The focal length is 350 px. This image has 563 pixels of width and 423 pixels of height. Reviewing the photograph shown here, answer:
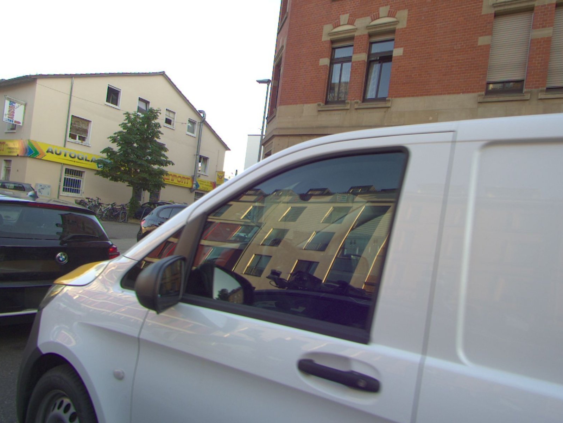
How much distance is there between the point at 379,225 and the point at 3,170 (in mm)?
30068

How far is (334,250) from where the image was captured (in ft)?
9.18

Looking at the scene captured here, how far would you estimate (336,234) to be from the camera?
266 cm

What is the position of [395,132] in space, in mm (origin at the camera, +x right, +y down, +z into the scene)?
(386, -253, 1160)

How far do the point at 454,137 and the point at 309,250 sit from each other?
1.75m

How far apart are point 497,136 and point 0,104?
32.1 m

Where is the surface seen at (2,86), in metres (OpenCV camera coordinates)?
(-18.93, -8.14, 24.27)

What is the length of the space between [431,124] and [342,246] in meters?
1.74

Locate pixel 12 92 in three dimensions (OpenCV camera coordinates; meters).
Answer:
(-18.05, -7.71, 24.01)

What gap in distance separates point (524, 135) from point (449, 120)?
249mm

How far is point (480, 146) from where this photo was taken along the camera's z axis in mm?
1002

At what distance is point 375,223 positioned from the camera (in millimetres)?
1085

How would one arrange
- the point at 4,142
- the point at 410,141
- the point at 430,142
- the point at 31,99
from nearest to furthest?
1. the point at 410,141
2. the point at 430,142
3. the point at 31,99
4. the point at 4,142

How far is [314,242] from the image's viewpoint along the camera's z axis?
2.80 meters

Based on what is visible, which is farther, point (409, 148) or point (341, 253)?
point (341, 253)

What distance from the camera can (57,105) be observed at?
23.3m

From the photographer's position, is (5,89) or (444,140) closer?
(444,140)

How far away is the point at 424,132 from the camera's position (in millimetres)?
1119

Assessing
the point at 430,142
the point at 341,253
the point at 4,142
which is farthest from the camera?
the point at 4,142

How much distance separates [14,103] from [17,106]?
270 mm

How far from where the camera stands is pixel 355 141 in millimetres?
1342

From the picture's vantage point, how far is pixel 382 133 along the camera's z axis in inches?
47.2

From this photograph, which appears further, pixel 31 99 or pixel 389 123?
pixel 31 99
